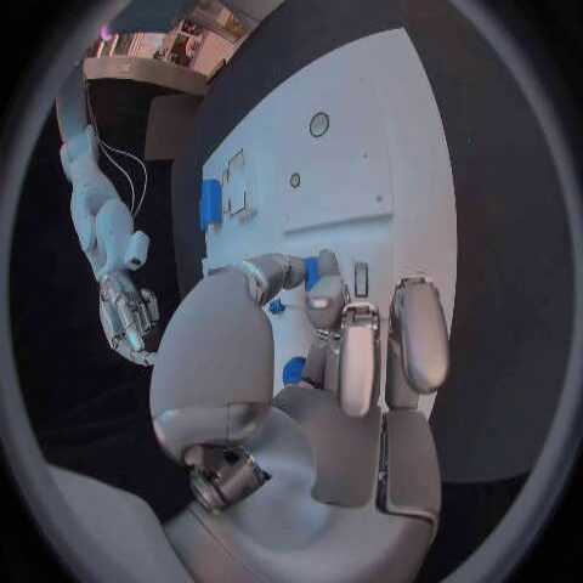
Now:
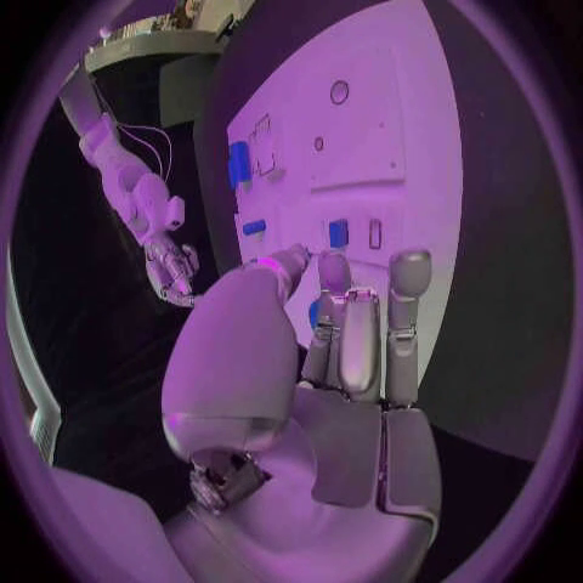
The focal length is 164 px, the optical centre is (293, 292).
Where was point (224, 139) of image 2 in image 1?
[198, 178]
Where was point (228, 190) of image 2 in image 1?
[199, 232]
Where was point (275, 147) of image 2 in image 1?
[247, 185]
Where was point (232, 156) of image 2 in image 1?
[204, 195]
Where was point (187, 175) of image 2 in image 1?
[160, 213]
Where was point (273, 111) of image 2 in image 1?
[248, 147]
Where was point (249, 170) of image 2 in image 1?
[220, 211]
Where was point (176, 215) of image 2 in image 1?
[138, 253]
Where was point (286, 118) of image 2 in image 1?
[261, 155]
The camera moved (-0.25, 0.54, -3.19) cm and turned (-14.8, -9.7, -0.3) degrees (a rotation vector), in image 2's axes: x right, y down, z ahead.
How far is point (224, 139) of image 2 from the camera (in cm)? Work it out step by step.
Same point in image 1: (198, 178)
Lens distortion: too large to triangulate
Estimated depth ≈ 31.5 cm
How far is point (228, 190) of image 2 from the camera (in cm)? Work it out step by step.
Same point in image 1: (199, 232)
Lens distortion: too large to triangulate
Estimated depth ≈ 36.5 cm
